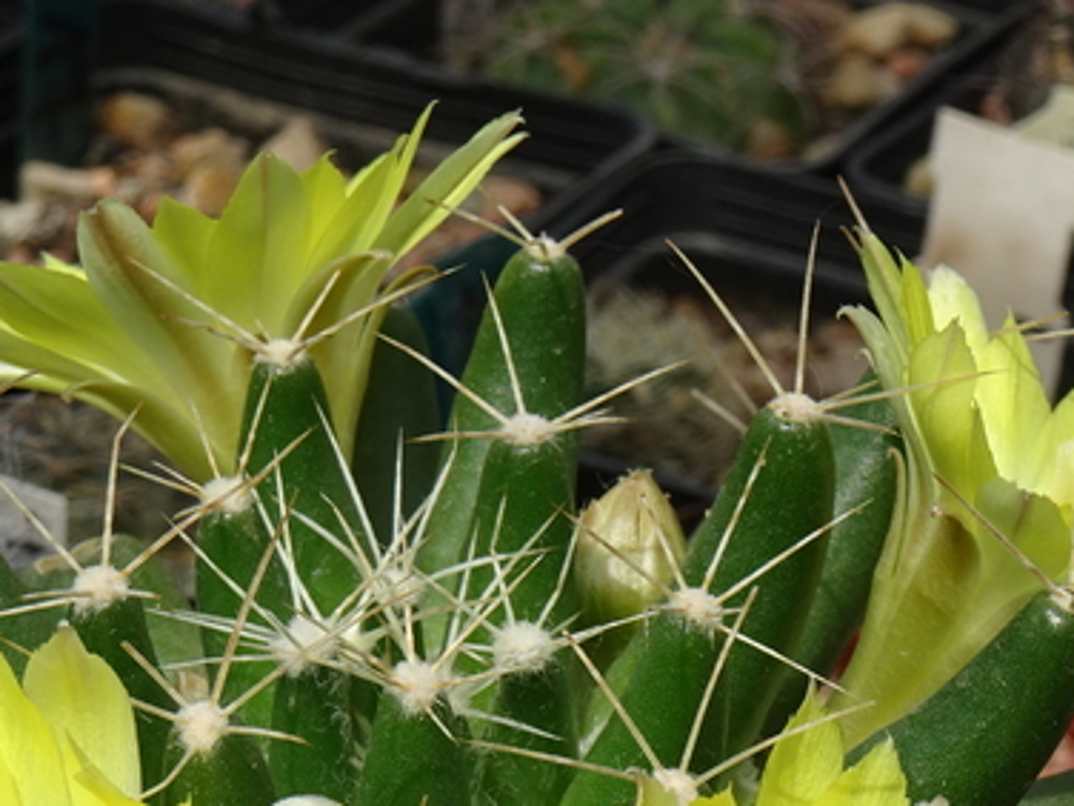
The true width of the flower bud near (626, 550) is 9mm.
